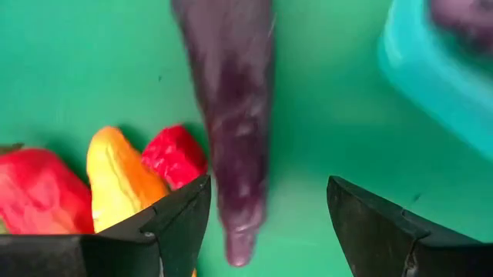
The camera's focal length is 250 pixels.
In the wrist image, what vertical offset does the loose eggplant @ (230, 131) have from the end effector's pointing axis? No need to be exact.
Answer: Up: 2 cm.
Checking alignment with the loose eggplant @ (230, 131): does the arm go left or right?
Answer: Left.
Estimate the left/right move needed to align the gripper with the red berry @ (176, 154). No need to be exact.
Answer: Left: 5 cm.
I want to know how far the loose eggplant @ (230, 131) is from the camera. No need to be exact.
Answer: 11 cm.
